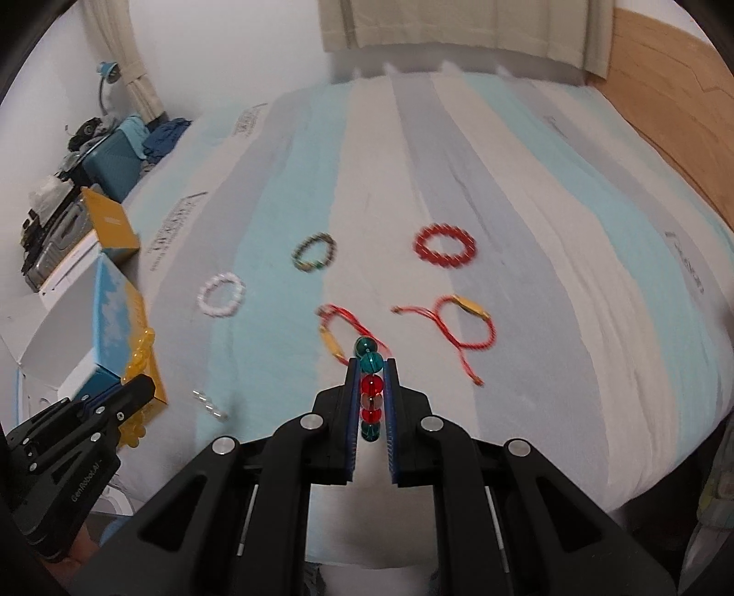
Between point (207, 142) and point (303, 335), the nearer to the camera turns out to be point (303, 335).
The distance of point (359, 199) from point (207, 142) is about 795 mm.
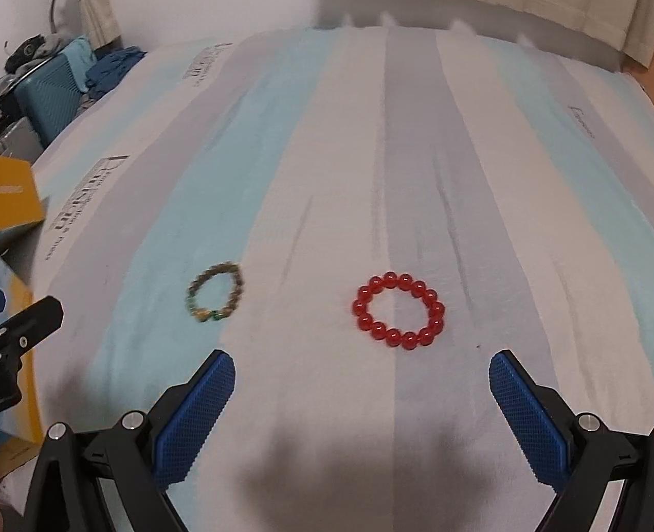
Between point (156, 148) and point (125, 340), the nearer to the camera turns out to be point (125, 340).
The distance of point (485, 419) from point (125, 340) is about 333 mm.
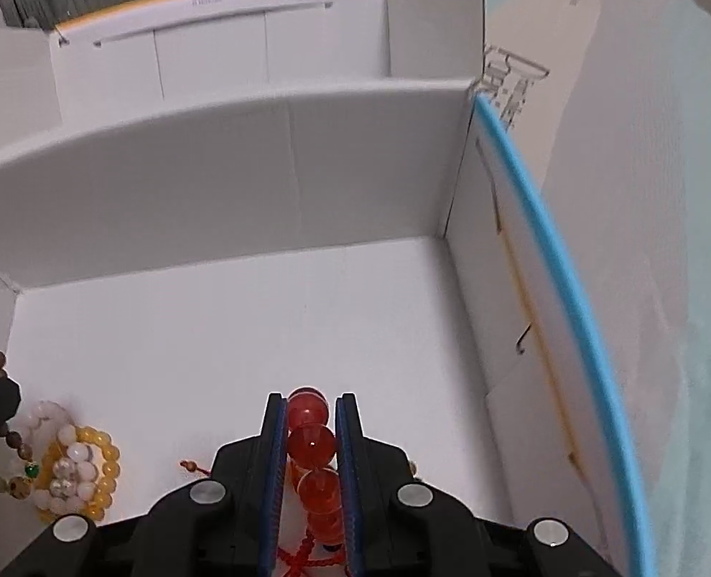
The distance of point (609, 24) from point (370, 420) is about 741 mm.
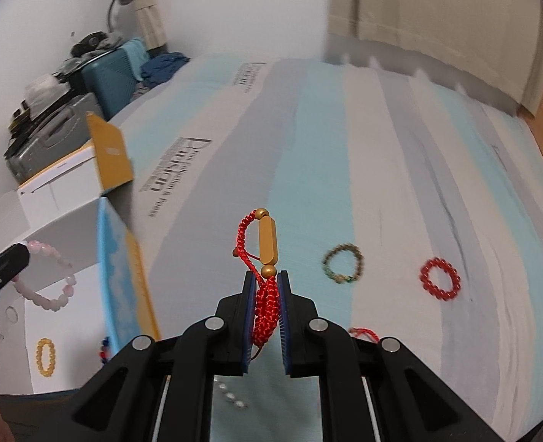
The distance of point (465, 151) from point (408, 187) is about 373 mm.
